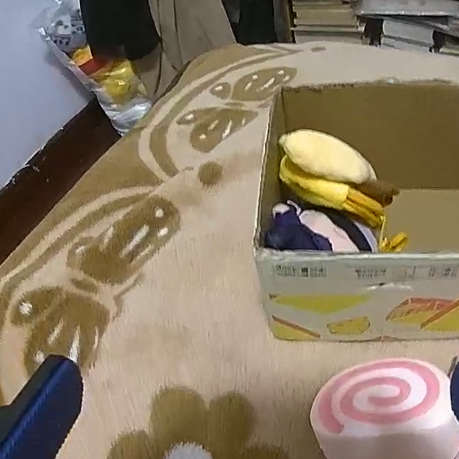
(1) Pushing the box at (437, 141) leftward: does that bring it nearer the image centre?
[A] no [B] yes
Solution: B
(2) Reading the photo left to right like a line of English text, do you come to the yellow plush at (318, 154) after or before the photo's centre?
[A] after [B] before
Solution: A
